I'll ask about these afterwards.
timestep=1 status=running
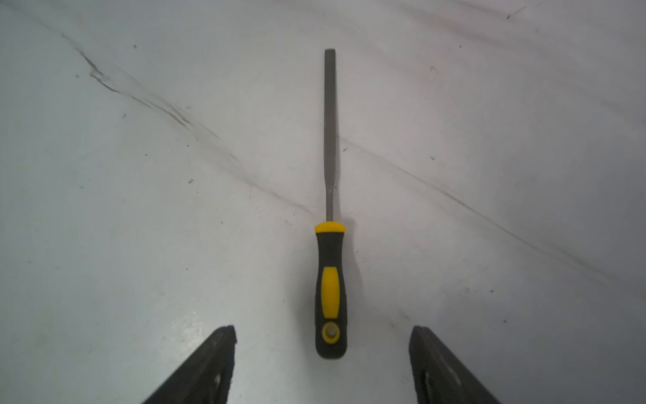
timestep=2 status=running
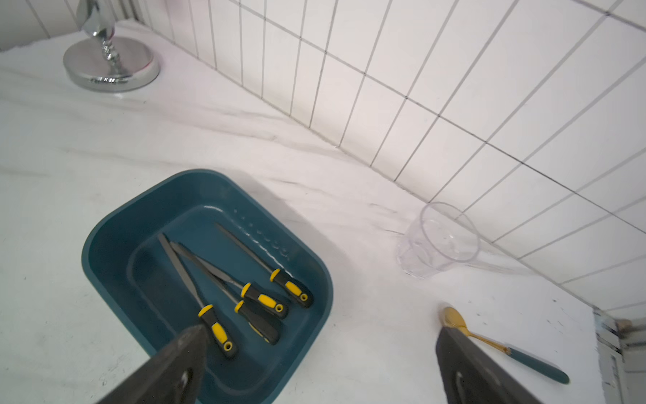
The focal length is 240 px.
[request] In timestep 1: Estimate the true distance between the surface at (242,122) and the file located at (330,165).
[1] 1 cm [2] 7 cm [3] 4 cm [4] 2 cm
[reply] 2
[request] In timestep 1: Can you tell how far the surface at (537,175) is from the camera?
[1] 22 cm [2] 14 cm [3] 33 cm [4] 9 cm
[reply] 2
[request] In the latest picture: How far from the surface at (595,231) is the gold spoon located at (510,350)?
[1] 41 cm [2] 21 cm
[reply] 2
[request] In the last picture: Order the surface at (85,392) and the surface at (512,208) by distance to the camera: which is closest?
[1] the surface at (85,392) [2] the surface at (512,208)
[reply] 1
